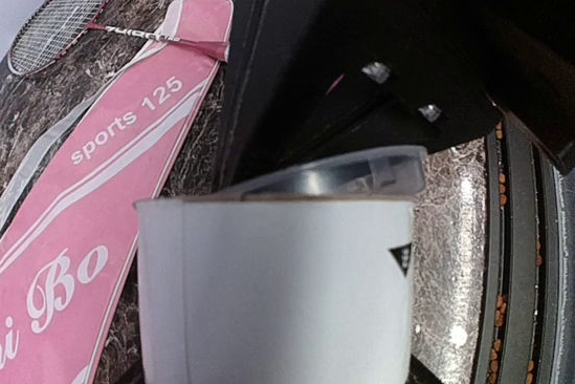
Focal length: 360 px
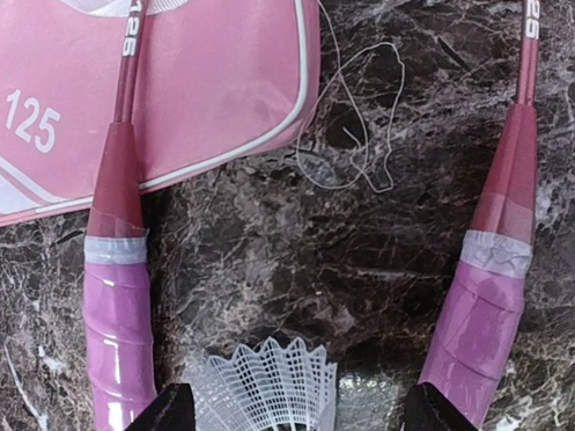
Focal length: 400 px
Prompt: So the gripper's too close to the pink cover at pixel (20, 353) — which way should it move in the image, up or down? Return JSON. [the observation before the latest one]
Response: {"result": "up"}

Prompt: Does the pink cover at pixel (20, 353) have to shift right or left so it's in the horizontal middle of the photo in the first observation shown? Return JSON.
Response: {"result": "right"}

